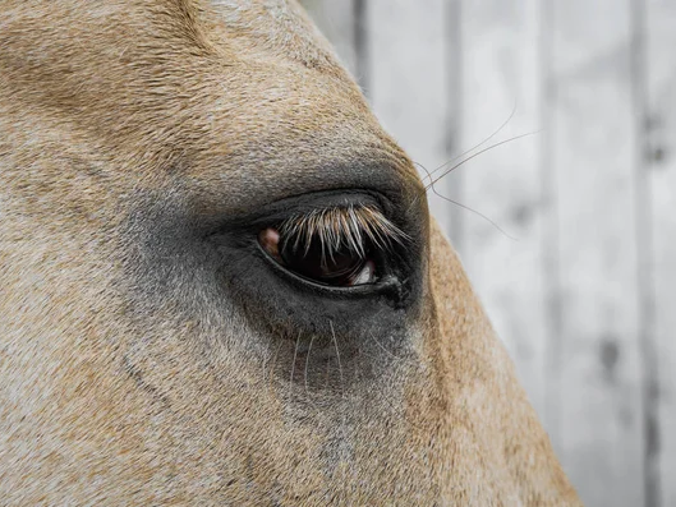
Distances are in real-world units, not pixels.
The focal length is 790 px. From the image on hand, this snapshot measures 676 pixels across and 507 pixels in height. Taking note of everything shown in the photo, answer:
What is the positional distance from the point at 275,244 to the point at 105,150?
0.24 m

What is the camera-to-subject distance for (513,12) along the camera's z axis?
2460 millimetres

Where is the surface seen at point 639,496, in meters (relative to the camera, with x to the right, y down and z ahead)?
(0.94, 0.76, 2.49)

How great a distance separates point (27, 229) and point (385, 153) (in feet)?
1.50

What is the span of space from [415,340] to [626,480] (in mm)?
1684

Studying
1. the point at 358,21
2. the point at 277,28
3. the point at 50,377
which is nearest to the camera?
the point at 50,377

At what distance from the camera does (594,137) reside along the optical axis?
8.24 feet

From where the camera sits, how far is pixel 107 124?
981mm

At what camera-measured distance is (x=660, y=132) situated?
251cm

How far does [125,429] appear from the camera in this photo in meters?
0.94

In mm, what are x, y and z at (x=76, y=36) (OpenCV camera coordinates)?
(-327, -271, 987)

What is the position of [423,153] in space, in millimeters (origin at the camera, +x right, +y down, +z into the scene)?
(263, -306, 2433)

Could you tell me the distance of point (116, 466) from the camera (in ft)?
3.07

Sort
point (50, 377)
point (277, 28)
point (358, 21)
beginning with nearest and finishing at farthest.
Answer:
point (50, 377), point (277, 28), point (358, 21)

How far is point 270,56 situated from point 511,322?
1.62 m

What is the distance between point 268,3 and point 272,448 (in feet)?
2.07

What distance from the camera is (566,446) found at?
2.51m

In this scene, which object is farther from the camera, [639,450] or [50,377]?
[639,450]

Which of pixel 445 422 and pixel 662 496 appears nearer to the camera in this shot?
pixel 445 422

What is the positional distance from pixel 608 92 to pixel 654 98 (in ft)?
0.47

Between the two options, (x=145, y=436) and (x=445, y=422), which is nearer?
(x=145, y=436)

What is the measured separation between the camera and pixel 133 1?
102 centimetres

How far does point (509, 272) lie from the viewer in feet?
8.17
